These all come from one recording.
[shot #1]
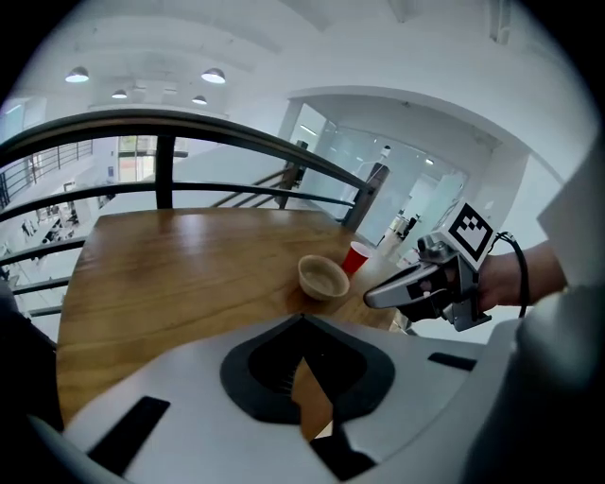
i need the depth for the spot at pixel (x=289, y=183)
231.1 centimeters.
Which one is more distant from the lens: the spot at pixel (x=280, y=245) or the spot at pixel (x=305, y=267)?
The farther one is the spot at pixel (x=280, y=245).
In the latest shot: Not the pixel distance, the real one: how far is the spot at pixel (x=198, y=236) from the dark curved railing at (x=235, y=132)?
My estimate is 36.6 centimeters.
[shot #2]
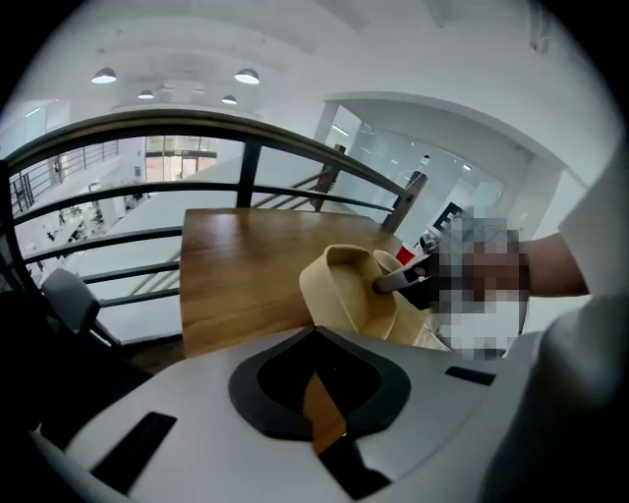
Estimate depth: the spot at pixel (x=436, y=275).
Depth: 17.2 centimeters.
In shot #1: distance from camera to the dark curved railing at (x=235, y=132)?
Around 38.5 centimeters.
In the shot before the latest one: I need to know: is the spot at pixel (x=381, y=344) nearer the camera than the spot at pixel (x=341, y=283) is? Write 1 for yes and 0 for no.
1
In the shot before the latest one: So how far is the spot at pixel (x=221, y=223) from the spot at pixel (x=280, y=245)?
They're about 19.6 centimeters apart.
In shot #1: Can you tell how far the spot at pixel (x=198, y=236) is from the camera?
Close to 32.3 centimeters.
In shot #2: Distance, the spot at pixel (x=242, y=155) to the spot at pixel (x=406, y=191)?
roughly 145.2 centimeters
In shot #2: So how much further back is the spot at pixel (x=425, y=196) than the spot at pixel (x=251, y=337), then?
Just about 241.0 centimeters.
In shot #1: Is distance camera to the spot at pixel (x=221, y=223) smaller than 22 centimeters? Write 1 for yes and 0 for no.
0
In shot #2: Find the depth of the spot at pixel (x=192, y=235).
Estimated at 29.5 centimeters.
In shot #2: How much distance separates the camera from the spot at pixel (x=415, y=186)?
131.9 centimeters.
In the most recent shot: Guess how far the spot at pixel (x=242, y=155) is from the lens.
It's 43.6 centimeters away.
